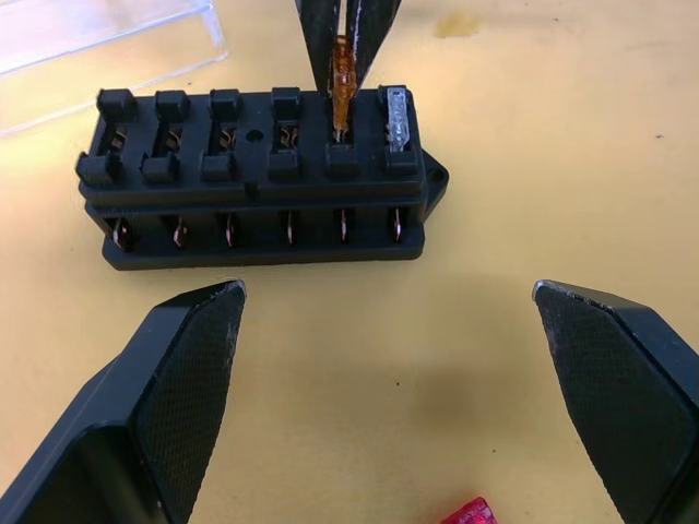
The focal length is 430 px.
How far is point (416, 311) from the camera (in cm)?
11.6
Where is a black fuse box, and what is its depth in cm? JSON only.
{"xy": [224, 177], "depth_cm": 10.4}
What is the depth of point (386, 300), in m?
0.118
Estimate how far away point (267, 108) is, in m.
0.116
